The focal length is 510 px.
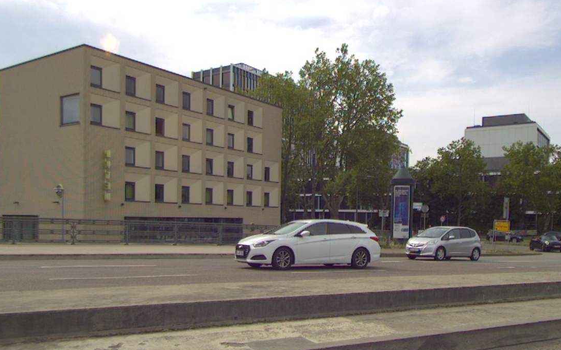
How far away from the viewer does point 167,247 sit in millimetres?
19528

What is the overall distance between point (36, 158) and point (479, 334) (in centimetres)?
4200

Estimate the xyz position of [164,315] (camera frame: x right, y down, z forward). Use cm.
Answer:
(-135, 156, 574)

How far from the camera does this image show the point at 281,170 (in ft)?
240

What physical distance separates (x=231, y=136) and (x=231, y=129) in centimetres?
64

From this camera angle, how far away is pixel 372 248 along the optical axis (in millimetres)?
15720

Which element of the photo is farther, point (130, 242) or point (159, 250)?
point (130, 242)

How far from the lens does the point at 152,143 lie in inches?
1734

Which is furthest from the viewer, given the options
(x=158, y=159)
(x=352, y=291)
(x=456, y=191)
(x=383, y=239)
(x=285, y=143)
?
(x=456, y=191)

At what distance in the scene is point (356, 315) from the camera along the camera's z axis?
257 inches

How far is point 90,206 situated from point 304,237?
28.5 meters

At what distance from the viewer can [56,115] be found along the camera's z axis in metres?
40.4

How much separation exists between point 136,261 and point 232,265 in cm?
296

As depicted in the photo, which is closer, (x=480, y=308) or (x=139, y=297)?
(x=139, y=297)

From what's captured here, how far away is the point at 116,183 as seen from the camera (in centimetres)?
4074

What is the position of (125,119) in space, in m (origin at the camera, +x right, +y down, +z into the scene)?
(-12.73, -4.31, 42.38)

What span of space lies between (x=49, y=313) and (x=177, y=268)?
773 centimetres

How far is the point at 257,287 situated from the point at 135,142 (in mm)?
37716

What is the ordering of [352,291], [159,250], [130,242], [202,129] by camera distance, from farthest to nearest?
[202,129] → [130,242] → [159,250] → [352,291]

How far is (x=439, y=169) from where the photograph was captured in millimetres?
77182

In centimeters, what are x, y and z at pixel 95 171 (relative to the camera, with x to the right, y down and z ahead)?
(-1420, -22, 3924)

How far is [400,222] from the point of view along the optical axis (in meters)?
33.8

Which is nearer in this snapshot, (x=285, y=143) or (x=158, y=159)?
(x=158, y=159)
